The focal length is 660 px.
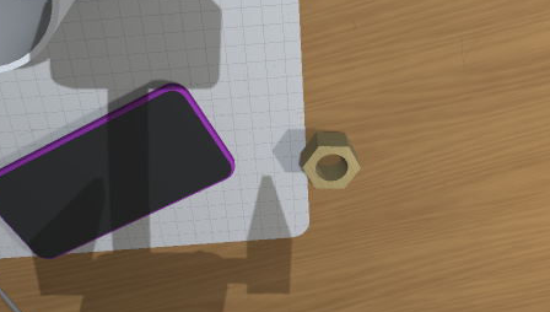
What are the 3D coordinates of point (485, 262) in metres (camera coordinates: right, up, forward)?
(0.153, -0.076, 0.494)

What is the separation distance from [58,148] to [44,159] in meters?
0.013

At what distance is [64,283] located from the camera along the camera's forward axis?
48.8cm

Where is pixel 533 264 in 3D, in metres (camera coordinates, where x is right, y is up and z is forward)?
(0.188, -0.078, 0.497)

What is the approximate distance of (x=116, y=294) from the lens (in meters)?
0.496

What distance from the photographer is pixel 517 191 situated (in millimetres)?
459

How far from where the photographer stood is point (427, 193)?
0.457 m

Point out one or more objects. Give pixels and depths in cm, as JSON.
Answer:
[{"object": "nut", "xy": [329, 172], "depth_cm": 43.4}, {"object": "phone", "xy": [109, 172], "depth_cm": 42.5}]

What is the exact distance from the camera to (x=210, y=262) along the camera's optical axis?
48.3 cm

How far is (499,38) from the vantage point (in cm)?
39.5

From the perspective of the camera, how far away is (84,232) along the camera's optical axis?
45.1 cm

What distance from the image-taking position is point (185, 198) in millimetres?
449
